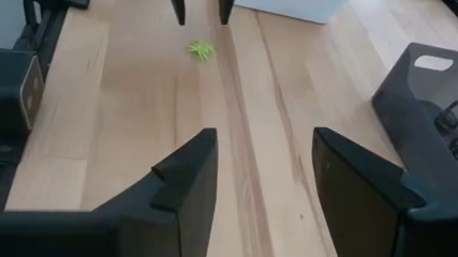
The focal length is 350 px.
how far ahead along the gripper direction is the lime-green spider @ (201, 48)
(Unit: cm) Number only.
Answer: 28.9
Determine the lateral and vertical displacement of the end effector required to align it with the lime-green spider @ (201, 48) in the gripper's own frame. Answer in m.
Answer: 0.040 to the left, 0.047 down
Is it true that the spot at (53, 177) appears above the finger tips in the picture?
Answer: no
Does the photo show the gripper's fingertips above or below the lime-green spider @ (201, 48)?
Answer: below
